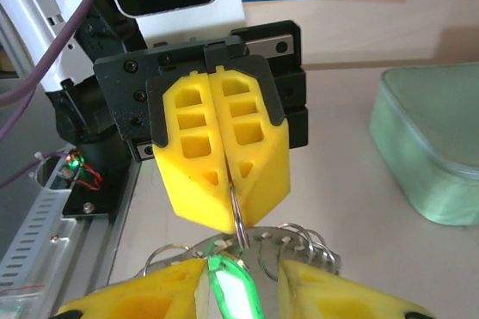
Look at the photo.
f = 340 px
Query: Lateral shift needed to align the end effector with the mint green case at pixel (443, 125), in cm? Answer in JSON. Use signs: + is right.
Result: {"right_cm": 23.6}
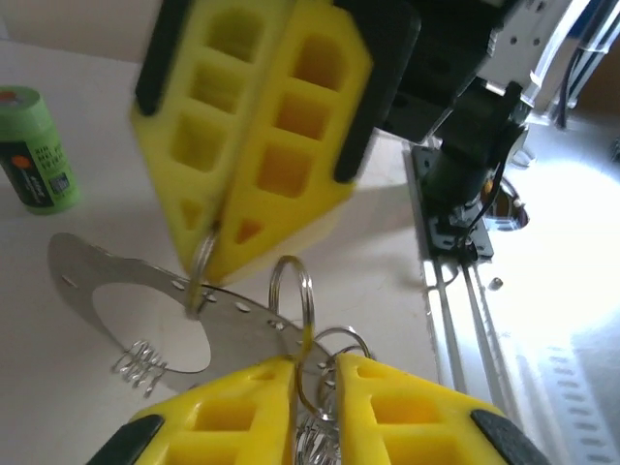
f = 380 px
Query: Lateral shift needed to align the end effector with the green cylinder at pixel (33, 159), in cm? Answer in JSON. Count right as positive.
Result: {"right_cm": -24.2}
